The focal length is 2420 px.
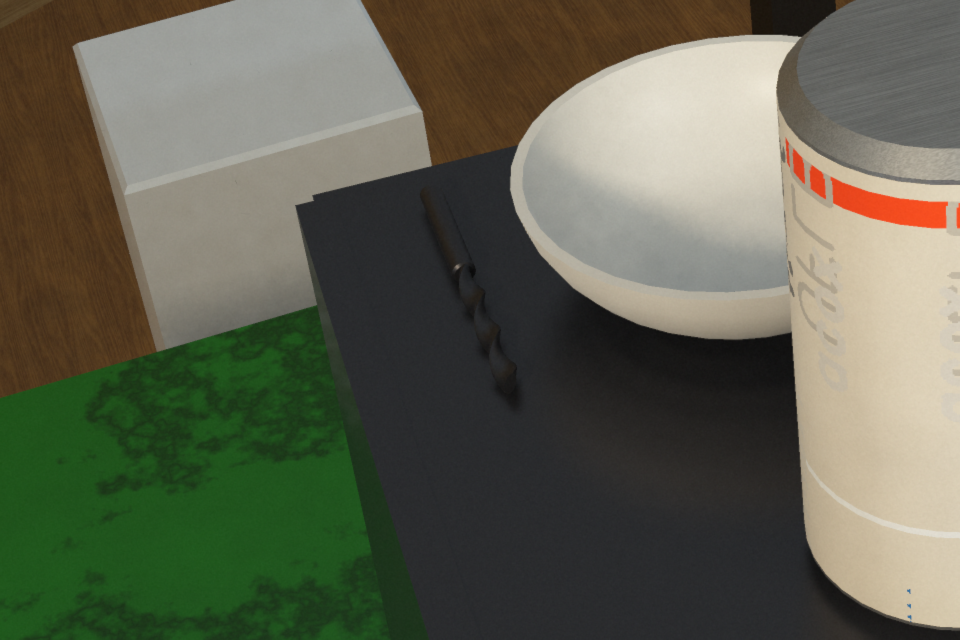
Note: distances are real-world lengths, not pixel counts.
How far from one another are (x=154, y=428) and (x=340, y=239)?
1.508 feet

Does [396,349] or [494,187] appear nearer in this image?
[396,349]

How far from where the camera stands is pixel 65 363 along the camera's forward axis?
2.529m

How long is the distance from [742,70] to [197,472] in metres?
0.481

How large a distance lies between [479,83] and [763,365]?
2288mm

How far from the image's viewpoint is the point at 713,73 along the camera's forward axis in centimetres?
63.4

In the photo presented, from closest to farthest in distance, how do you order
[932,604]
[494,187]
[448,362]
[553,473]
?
[932,604], [553,473], [448,362], [494,187]

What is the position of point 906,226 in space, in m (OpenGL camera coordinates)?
(0.077, 0.017, -0.437)

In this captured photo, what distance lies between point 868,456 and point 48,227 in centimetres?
232.5

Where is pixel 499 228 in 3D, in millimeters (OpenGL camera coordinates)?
(5, 24, -635)

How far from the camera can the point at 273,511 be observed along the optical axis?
1.027 metres

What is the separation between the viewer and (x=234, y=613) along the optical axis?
98.2 centimetres

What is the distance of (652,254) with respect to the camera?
0.611m

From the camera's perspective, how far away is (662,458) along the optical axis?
1.827 ft

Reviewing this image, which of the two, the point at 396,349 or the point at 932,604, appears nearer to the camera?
the point at 932,604

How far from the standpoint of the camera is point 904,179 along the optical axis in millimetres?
430

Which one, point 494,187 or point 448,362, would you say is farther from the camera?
point 494,187

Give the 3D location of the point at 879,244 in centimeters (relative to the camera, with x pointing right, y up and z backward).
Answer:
(7.3, 1.4, -44.2)

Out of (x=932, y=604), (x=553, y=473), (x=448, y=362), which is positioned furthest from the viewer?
(x=448, y=362)

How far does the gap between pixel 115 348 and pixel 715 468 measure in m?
2.033

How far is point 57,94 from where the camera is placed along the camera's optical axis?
2951 mm

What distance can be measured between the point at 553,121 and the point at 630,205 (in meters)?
0.030

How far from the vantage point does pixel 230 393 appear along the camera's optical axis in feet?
3.587
